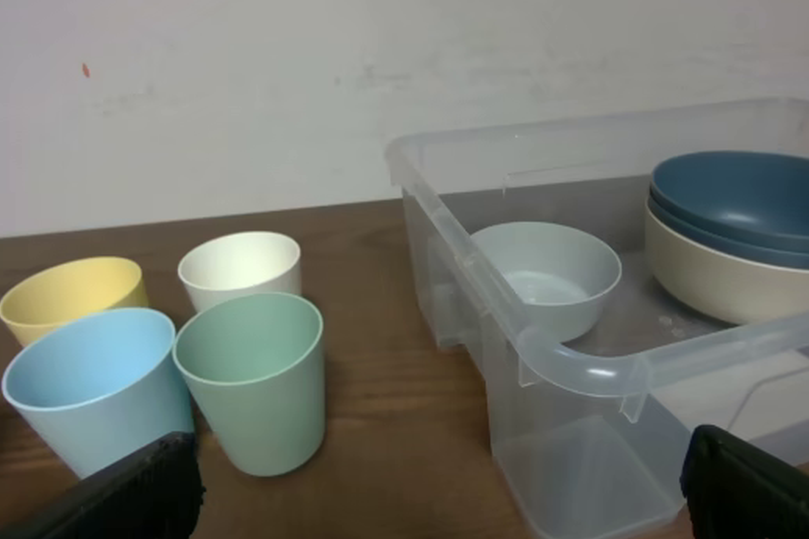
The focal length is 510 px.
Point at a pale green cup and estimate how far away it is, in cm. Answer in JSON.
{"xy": [249, 352], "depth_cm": 31.0}
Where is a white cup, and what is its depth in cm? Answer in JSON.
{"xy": [245, 264], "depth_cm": 36.5}
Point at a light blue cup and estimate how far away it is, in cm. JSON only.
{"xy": [127, 397], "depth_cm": 23.9}
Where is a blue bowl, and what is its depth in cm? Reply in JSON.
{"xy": [776, 202], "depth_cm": 42.1}
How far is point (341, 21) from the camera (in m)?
0.509
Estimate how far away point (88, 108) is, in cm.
51.5
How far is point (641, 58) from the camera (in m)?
0.573
